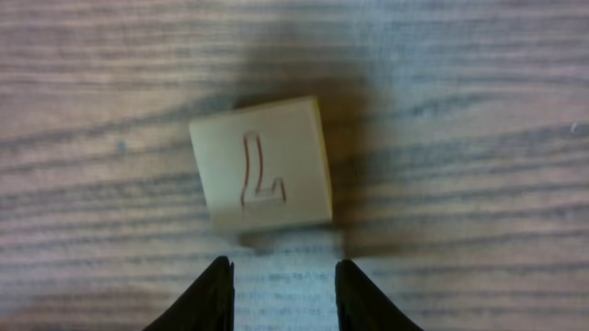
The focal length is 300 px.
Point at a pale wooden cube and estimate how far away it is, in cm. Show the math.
Position in the image: (259, 143)
Edges: (252, 108), (272, 227)
Size in pixels = sqrt((272 - 252)^2 + (227 - 108)^2) = 121 px
Physical size: about 3.0 cm
Depth = focal length * physical size / size in pixels = 300 * 3.0 / 121 = 7.4 cm
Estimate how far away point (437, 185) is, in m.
0.096
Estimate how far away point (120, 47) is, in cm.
9.9
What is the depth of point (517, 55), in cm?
8.6
